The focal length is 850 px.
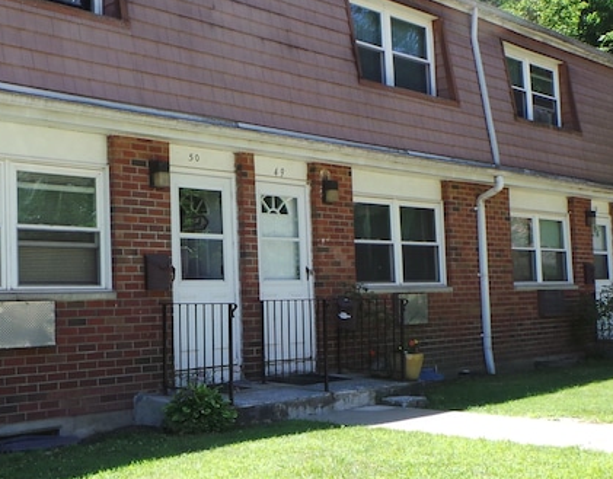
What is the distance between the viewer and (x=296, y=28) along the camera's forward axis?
32.1 feet

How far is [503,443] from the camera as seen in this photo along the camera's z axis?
6.25m

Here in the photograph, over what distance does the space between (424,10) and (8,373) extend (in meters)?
7.49

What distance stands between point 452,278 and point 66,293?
18.2 ft

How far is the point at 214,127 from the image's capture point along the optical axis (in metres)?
8.43

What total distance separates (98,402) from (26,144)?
92.1 inches

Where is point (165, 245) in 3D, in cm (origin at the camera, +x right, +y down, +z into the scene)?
(-136, 6, 823)

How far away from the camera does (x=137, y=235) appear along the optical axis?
26.3ft

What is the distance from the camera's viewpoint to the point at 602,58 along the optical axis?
1495 cm

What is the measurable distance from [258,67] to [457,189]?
367cm

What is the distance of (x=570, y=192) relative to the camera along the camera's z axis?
13375 millimetres

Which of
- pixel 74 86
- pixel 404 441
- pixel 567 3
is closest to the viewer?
pixel 404 441

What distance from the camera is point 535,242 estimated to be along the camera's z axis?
12.9 meters

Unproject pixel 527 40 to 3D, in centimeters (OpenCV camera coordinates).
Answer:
(354, -319, 1341)

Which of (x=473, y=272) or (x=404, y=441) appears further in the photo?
(x=473, y=272)

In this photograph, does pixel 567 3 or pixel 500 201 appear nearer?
pixel 500 201

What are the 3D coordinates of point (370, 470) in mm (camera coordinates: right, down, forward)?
(408, 1471, 5345)

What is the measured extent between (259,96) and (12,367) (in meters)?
3.83

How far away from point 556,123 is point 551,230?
1899 millimetres

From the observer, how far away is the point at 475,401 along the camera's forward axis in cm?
869

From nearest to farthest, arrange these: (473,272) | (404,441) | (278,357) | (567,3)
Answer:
(404,441) < (278,357) < (473,272) < (567,3)

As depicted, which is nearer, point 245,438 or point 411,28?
point 245,438

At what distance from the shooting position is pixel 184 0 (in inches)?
343
